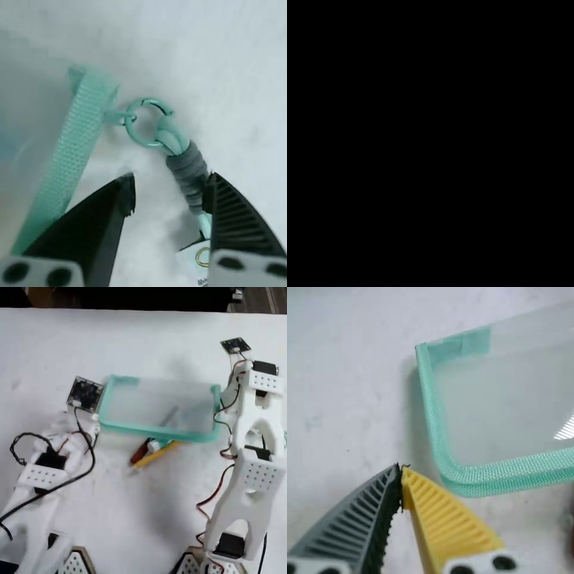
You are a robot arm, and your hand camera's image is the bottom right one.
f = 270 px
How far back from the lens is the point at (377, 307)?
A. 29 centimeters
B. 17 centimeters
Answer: A
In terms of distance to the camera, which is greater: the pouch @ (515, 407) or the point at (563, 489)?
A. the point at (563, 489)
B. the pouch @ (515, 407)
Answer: B
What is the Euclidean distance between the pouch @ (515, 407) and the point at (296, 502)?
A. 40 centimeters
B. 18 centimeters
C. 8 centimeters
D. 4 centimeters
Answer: B
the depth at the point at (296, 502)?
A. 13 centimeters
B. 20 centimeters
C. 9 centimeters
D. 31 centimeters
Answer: B
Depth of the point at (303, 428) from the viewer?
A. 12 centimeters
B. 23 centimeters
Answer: B
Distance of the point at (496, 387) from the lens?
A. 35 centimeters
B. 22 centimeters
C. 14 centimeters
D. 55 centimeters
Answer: B
